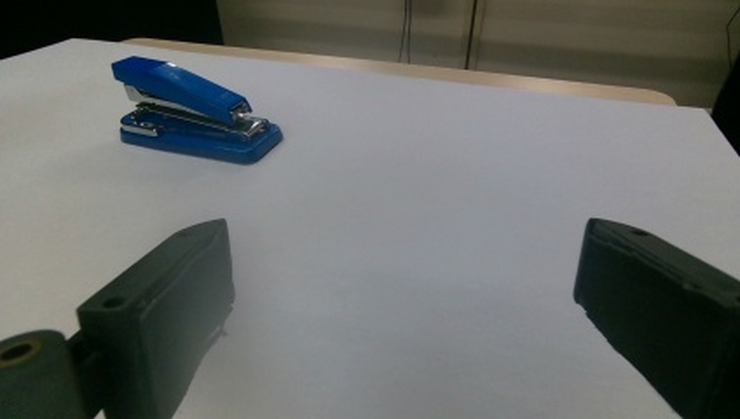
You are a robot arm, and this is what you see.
The blue stapler @ (191, 119) — how long is it? -> 12.7 cm
Give your best guess for how wide the blue stapler @ (191, 119) is. -> 5.8 cm
